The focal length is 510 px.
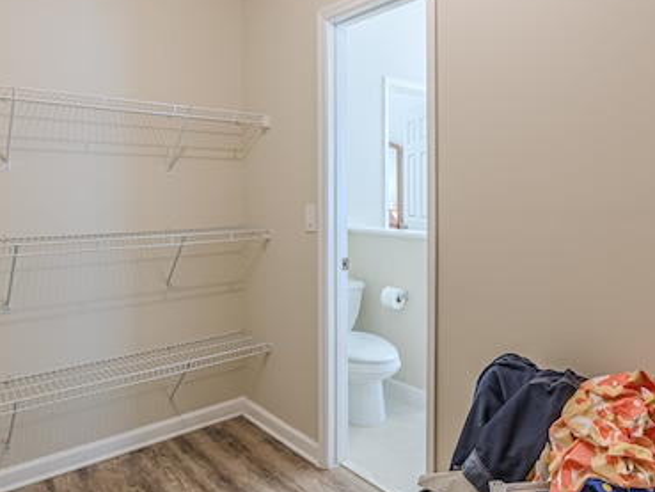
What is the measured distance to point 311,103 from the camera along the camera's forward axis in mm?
2364

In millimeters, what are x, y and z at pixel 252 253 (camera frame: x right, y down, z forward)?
(-396, 28, 2898)

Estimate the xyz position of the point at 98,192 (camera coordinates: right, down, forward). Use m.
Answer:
(-1.06, -0.26, 2.52)

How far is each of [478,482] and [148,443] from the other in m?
2.02

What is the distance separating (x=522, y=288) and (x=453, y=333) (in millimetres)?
335

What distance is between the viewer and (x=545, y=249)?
4.86 feet

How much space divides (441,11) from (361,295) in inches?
79.1

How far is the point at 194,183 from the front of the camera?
280 cm

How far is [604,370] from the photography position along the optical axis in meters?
1.37

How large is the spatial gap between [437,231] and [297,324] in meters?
1.04

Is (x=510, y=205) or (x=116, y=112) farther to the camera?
(x=116, y=112)

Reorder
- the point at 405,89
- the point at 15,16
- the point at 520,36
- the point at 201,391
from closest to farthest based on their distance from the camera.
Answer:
the point at 520,36 → the point at 15,16 → the point at 201,391 → the point at 405,89

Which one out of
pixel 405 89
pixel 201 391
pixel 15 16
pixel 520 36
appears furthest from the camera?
pixel 405 89

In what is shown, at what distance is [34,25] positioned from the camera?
229 centimetres

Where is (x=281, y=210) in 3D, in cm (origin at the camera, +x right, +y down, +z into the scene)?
(-22, -19, 263)

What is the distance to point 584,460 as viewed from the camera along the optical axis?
104cm

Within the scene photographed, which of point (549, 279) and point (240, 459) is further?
point (240, 459)

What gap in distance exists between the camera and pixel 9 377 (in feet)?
7.92

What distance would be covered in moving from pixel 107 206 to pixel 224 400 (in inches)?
48.6

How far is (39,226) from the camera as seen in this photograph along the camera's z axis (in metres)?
2.40

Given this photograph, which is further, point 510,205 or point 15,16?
point 15,16

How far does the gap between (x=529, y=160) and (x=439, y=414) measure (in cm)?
96

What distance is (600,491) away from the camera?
998mm
